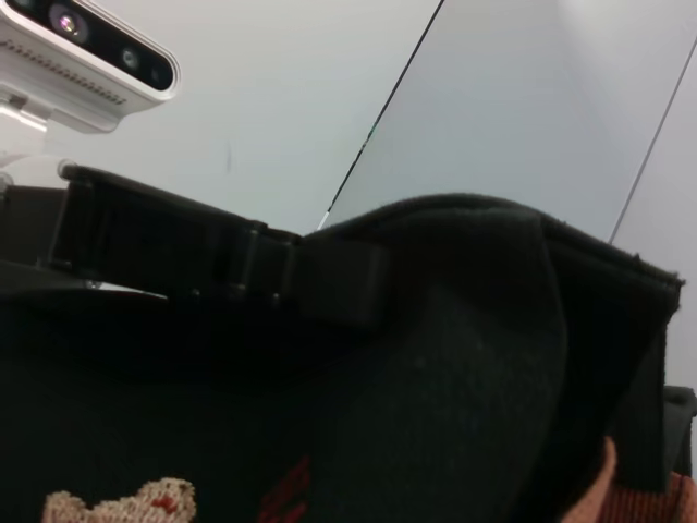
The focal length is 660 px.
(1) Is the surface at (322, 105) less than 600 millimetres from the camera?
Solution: No.
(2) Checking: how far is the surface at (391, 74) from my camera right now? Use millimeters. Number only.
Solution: 925
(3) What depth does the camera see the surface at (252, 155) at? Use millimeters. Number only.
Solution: 798
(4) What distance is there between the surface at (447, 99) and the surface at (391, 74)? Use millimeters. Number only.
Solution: 95
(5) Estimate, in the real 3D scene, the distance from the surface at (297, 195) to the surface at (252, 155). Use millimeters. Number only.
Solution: 84
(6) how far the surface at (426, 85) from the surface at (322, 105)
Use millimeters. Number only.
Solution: 162
